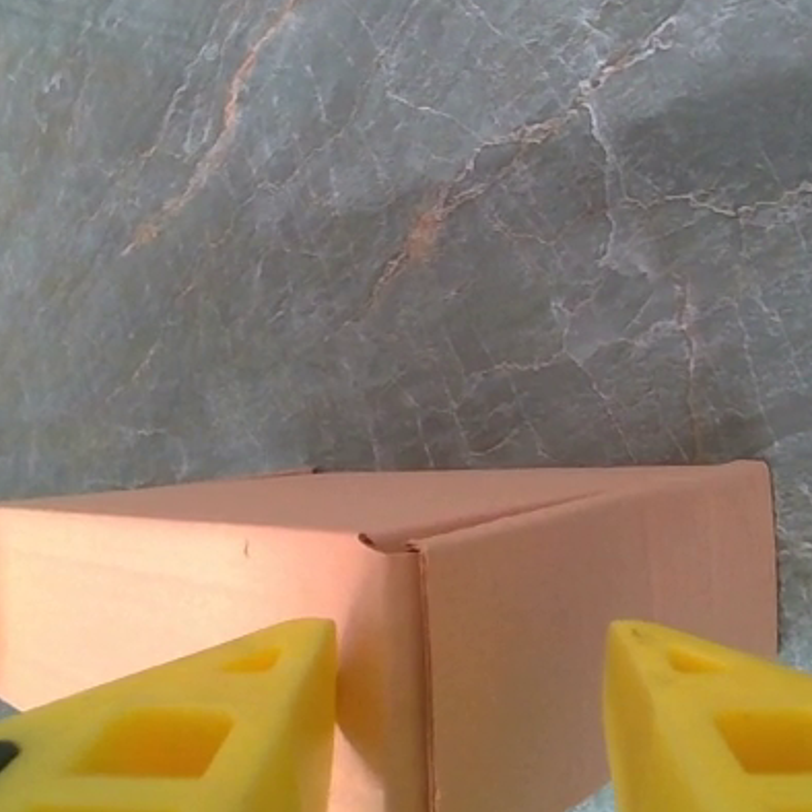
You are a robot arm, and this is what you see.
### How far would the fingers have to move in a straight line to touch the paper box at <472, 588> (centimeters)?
About 0.8 centimetres

